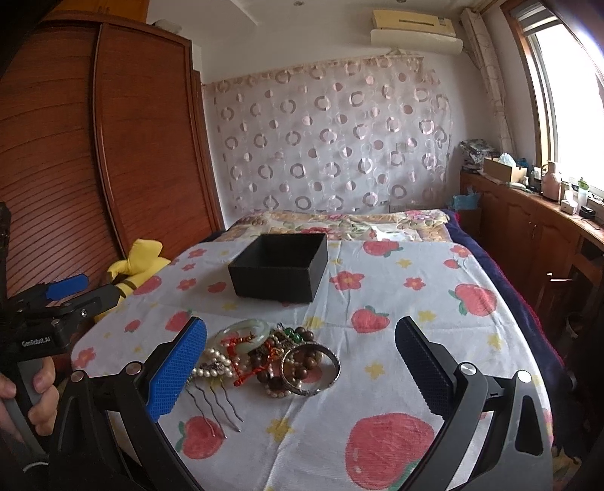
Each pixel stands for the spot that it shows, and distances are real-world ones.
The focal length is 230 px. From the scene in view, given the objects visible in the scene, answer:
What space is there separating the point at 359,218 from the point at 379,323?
3.912ft

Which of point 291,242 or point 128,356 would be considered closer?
point 128,356

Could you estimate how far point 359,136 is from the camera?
1.84 metres

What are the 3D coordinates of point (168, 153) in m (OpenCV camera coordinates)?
(-0.696, -0.530, 0.996)

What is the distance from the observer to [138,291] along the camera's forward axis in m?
0.41

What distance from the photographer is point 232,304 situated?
34.3 centimetres

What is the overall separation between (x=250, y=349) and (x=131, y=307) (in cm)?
30.1

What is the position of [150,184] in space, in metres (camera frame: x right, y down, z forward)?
(-0.716, -0.333, 0.906)

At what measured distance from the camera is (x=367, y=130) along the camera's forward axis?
5.909 feet

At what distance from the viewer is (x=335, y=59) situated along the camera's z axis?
153.6cm

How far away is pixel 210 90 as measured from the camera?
1.84 metres

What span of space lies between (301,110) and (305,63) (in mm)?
497

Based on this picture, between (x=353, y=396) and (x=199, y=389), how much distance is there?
0.16 m

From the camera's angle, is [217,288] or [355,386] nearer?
[355,386]

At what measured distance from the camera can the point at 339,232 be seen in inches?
49.22

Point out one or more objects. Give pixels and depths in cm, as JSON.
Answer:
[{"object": "bed", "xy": [434, 302], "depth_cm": 28.1}]

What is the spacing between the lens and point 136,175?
812 millimetres

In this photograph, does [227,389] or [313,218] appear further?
[313,218]
